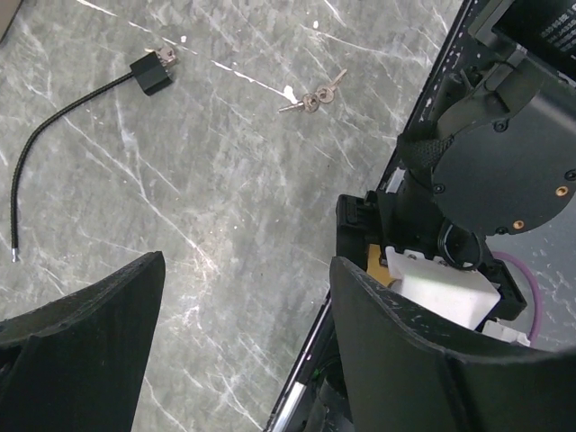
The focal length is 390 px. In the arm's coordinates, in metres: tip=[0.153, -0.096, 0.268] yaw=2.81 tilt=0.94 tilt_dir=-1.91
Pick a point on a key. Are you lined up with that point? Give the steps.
Key: pixel (326, 90)
Where the gripper would land if lowered straight down: (257, 249)
Offset right in the image ≈ 0.073 m
Offset up in the image ≈ 0.170 m
Image right, in the arm's axes = (cos(yaw), sin(yaw)) = (cos(2.81), sin(2.81)) = (-0.946, 0.326)
Image up, in the arm's axes = (-sin(yaw), cos(yaw)) = (-0.326, -0.946)
Move = offset right * image right + offset up * image up = 0.073 * (-0.946, 0.326) + 0.170 * (-0.326, -0.946) = (-0.124, -0.137) m
Goal = tip + move = (0.153, -0.096) + (-0.124, -0.137) = (0.029, -0.233) m
Length of the move = sqrt((-0.124)^2 + (-0.137)^2) = 0.185 m
Lined up (within 0.02 m)? 0.185 >= 0.02, so no
